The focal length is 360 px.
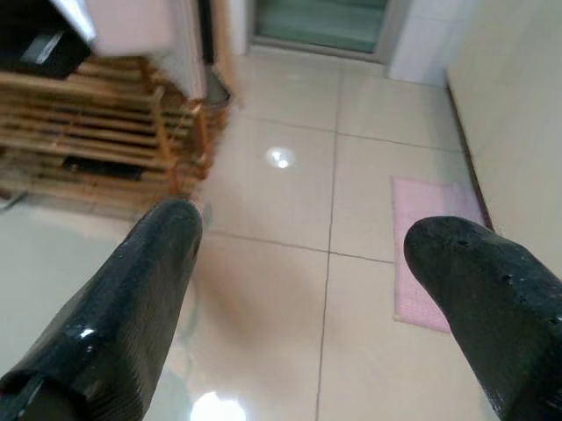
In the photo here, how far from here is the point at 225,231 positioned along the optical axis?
3.164 feet

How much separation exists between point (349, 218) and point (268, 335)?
15.89 inches

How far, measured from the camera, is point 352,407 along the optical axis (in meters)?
0.727

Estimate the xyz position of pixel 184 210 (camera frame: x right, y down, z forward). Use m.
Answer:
(-0.025, 0.001, 0.093)

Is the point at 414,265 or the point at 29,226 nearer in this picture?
the point at 414,265

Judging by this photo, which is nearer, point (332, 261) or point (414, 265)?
point (414, 265)

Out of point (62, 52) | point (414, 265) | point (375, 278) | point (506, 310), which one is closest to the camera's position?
point (506, 310)

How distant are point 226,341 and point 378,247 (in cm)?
46.7

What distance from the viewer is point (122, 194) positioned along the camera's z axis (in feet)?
3.211

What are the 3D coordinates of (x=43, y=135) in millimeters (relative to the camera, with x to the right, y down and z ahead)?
(-567, -167, 838)

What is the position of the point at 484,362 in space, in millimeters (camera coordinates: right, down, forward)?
(43, 33, 75)

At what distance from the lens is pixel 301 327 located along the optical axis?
826 millimetres

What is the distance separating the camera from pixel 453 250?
0.081 metres

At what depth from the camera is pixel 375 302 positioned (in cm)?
87.4

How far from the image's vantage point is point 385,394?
0.747 meters

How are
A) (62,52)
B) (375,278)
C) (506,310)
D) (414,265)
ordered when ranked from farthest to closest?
(375,278)
(62,52)
(414,265)
(506,310)

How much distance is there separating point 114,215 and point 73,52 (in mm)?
439

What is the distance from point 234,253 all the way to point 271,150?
1.347 feet

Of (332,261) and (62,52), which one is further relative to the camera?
(332,261)

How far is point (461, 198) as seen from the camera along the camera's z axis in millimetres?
1100

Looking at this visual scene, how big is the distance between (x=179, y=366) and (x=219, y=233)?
34.1 cm

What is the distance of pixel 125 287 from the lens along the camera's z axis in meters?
0.062
